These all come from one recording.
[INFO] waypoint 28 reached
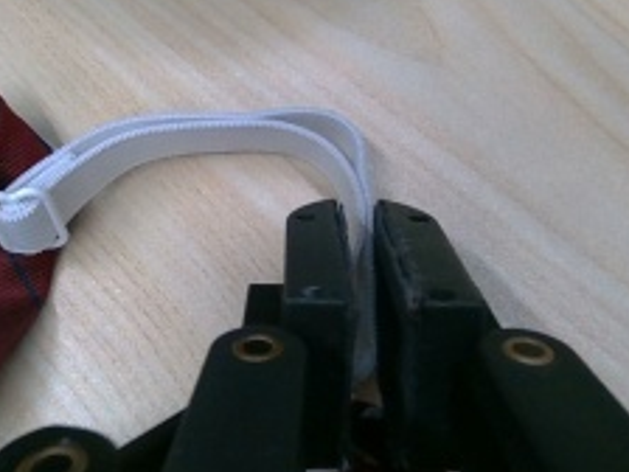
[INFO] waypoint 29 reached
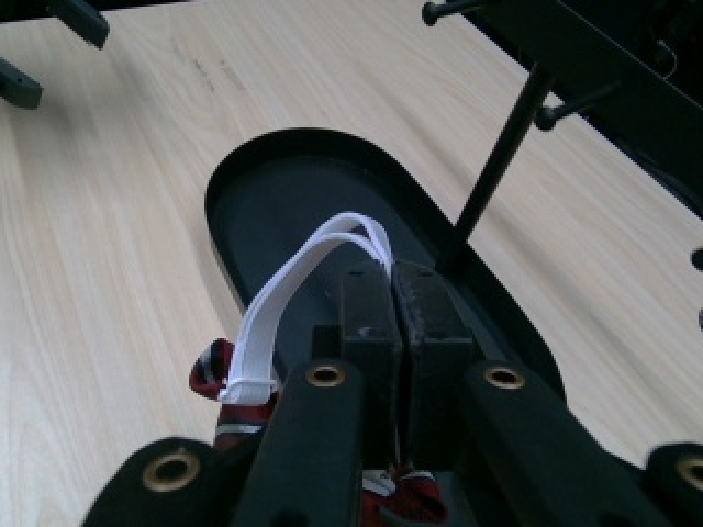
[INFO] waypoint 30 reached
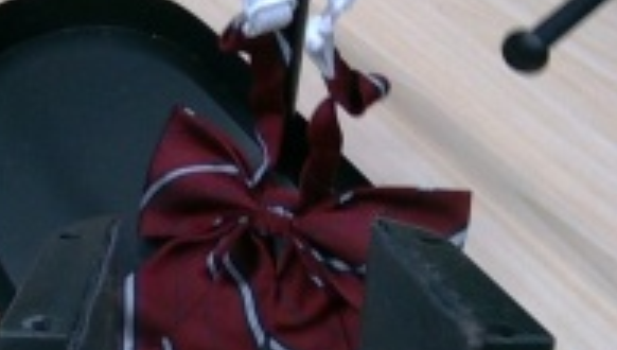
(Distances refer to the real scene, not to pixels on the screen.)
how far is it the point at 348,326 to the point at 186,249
Around 7.2 centimeters.
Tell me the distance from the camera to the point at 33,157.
Around 31.8 centimeters.
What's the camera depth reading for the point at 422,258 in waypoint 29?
Around 35.1 centimeters.
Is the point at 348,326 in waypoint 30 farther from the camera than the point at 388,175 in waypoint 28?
Yes.
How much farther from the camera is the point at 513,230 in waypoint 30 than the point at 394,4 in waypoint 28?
19.9 centimeters.
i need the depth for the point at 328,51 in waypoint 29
Around 49.9 centimeters.
